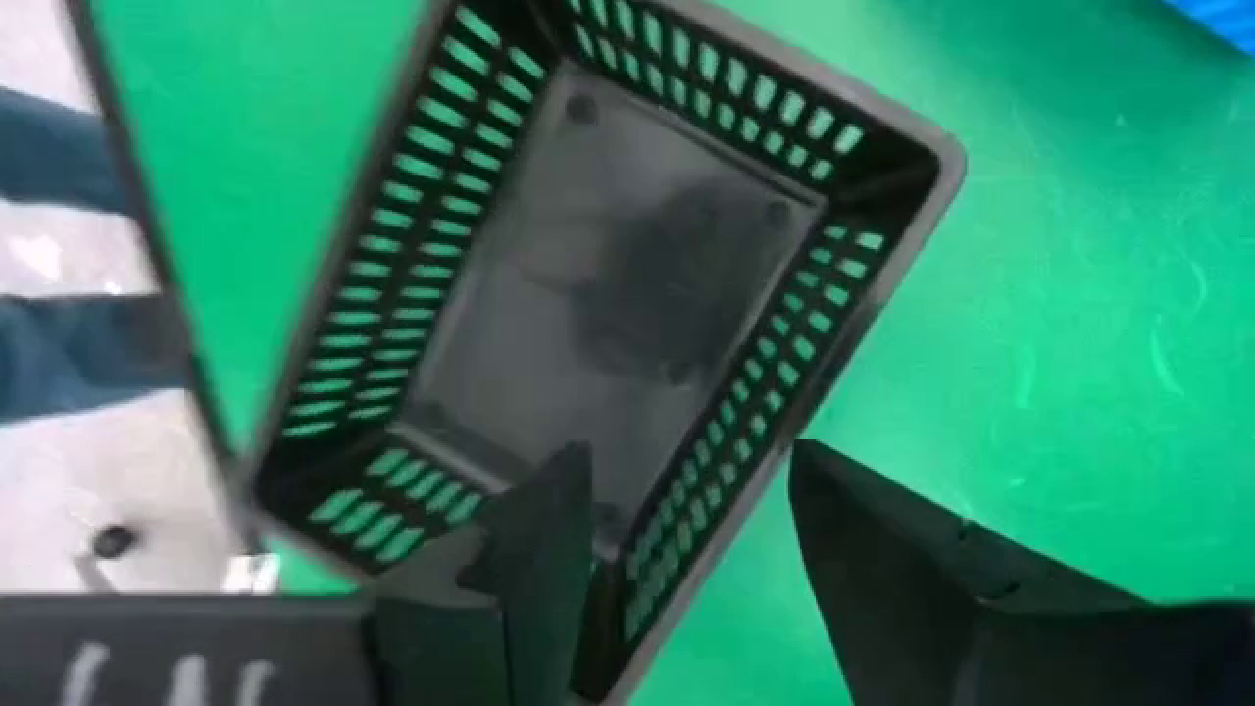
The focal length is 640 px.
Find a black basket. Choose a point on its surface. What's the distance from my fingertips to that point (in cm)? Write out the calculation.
Where the fingertips would meet: at (692, 466), depth ≈ 10.9 cm
Black basket: at (648, 206), depth ≈ 18.5 cm
Forward = object depth − fingertip depth = 18.5 − 10.9 = 7.6 cm
Right of the fingertips ≈ -0.6 cm
Down from the fingertips ≈ -6.3 cm
Distance = √(forward² + right² + down²) = √(7.6² + (-0.6)² + (-6.3)²) = 9.9 cm
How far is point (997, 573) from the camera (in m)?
0.062
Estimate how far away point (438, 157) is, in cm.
16.6
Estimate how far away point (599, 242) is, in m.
0.191
